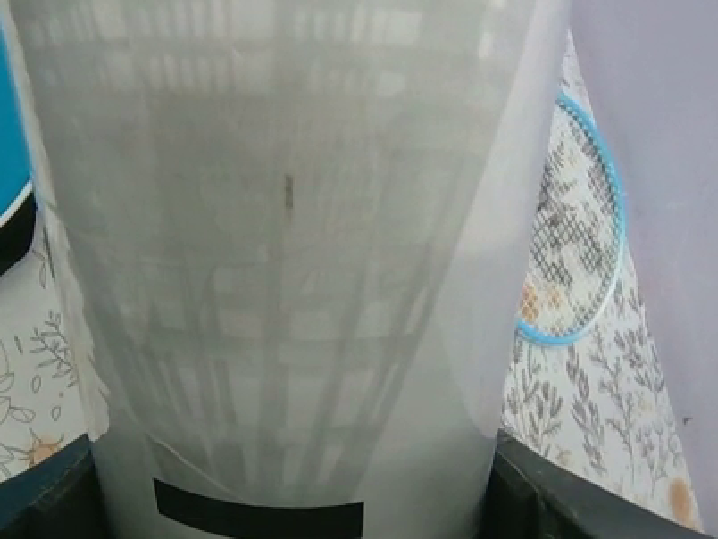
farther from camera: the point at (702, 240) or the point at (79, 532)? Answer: point at (702, 240)
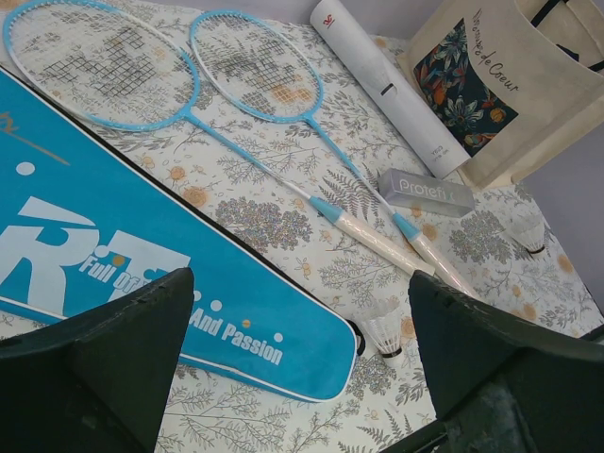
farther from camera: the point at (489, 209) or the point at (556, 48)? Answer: point at (489, 209)
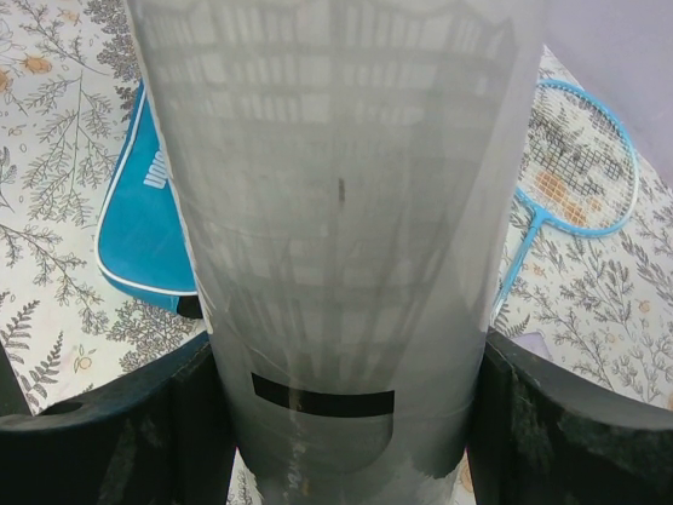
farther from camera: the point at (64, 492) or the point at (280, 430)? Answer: point at (280, 430)
